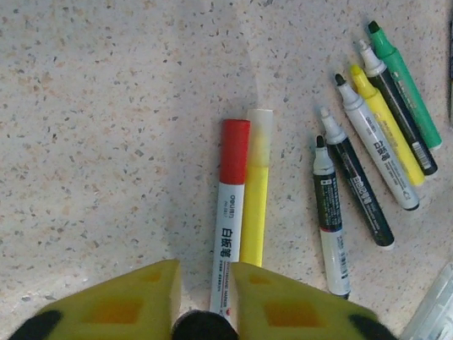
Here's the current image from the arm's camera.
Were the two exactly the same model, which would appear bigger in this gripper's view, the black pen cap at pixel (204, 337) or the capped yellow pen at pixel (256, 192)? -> The black pen cap.
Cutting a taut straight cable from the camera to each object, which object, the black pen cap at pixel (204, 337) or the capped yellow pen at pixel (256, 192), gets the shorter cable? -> The black pen cap.
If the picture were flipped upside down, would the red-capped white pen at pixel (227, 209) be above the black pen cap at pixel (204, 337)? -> No.
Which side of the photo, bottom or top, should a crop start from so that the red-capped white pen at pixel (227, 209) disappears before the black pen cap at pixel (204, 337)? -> Top.
